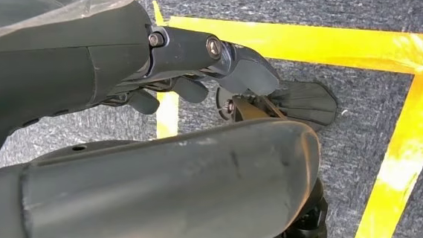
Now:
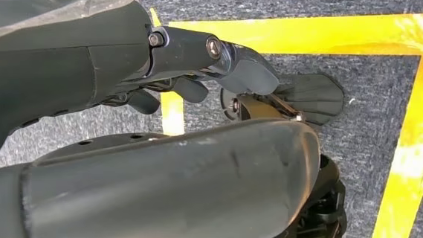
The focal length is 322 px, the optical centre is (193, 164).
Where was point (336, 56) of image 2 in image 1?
[333, 66]
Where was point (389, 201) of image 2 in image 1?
[372, 212]
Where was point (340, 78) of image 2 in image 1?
[334, 89]
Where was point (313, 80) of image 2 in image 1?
[308, 88]
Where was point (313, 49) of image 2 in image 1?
[311, 57]
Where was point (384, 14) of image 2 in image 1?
[383, 30]
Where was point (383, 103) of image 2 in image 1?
[374, 117]
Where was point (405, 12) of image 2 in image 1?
[403, 30]
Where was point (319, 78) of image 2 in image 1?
[314, 87]
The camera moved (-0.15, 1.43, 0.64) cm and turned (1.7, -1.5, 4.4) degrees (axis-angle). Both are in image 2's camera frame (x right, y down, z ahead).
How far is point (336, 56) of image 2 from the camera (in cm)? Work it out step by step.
Same point in image 1: (333, 66)
Lens distortion: small
Corrected for the turn = (333, 66) rotated by (-1.7, 1.5, -4.4) degrees = (334, 65)
Parallax in y = 65 - 56 = 9 px, too small to triangulate
Estimated depth ~ 56.6 cm
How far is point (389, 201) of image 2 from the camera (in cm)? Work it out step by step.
Same point in image 1: (372, 212)
Lens distortion: small
Corrected for the turn = (372, 212) rotated by (-1.7, 1.5, -4.4) degrees = (388, 208)
Parallax in y = 208 - 201 = 7 px, too small to triangulate
Estimated depth ~ 63.2 cm
